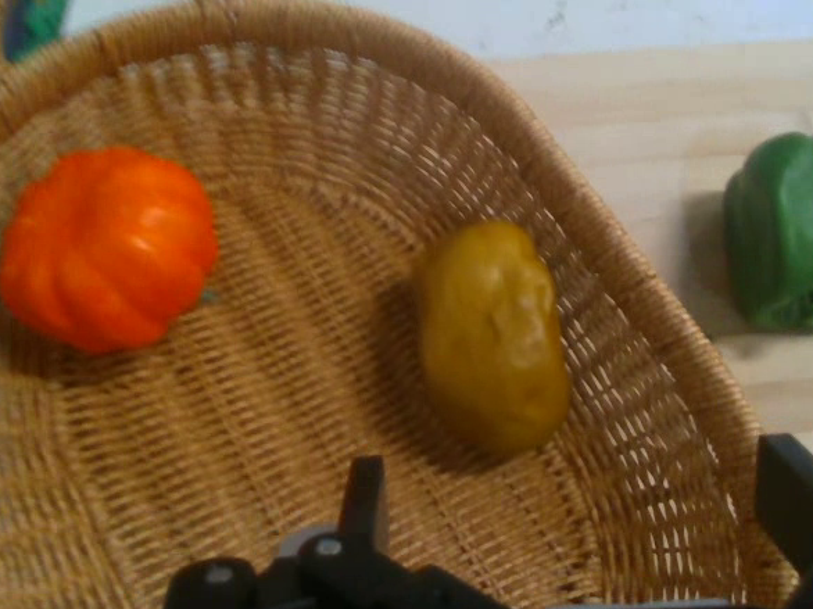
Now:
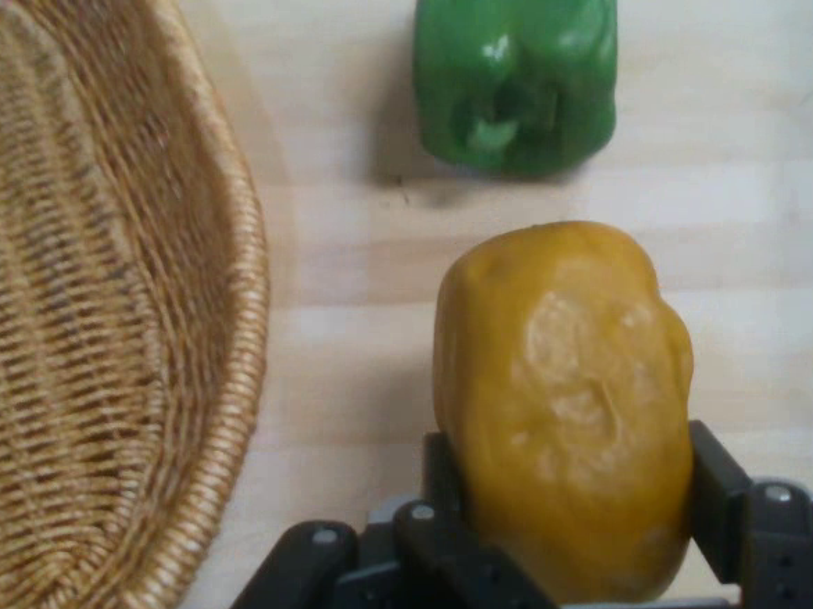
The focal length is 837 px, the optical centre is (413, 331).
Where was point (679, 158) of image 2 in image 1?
out of view
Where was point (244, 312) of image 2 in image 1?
hidden
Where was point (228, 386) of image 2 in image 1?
hidden
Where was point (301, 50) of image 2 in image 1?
hidden
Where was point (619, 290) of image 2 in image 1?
out of view
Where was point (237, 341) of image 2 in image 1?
hidden
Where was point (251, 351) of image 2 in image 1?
hidden
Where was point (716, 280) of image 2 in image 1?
out of view
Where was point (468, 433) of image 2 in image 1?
out of view
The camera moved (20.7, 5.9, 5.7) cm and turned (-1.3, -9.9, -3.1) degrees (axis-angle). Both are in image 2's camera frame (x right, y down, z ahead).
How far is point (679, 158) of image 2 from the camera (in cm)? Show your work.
In image 1: out of view, so can't triangulate
Depth by eye ≈ 30.1 cm
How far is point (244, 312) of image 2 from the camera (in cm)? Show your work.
In image 1: hidden, so can't triangulate
Depth by eye ≈ 20.0 cm
